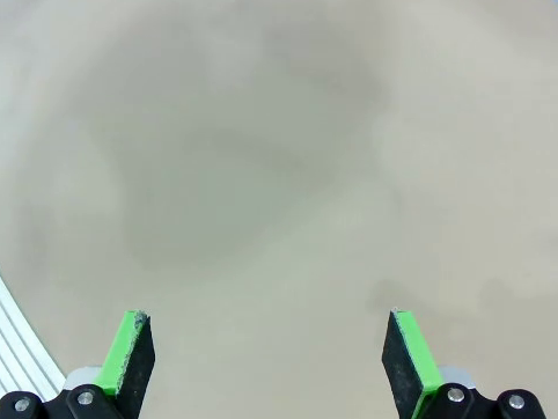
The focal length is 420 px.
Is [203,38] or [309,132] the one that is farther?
[203,38]

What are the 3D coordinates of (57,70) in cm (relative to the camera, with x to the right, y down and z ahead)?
(-25.0, -16.1, 41.4)

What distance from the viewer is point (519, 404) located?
0.082 m

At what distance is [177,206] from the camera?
1.144 feet

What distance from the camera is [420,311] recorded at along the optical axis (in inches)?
11.70

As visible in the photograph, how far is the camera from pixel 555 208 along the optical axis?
11.54 inches

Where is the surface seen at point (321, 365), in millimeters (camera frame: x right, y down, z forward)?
(33, 117, 301)

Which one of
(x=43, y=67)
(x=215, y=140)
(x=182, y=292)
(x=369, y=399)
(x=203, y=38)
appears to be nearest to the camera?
(x=369, y=399)

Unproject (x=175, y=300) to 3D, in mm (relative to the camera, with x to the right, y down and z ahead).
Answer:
(-84, 74, 331)

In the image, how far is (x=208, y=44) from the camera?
38.0 centimetres

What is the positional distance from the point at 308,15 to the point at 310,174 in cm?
15.9

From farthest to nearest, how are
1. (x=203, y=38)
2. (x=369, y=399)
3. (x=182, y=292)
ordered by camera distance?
(x=203, y=38) → (x=182, y=292) → (x=369, y=399)

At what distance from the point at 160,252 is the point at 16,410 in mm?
270

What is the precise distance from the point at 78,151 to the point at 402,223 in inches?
12.17

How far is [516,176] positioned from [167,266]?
299 mm

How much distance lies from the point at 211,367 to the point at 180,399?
0.133ft

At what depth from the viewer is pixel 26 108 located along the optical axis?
0.411 m

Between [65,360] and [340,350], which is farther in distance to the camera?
[65,360]

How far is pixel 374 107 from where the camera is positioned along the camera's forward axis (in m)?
0.338

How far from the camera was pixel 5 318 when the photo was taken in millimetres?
521

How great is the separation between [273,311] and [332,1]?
0.288 metres

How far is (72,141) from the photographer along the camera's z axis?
1.266ft

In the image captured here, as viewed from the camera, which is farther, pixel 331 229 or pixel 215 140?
pixel 215 140
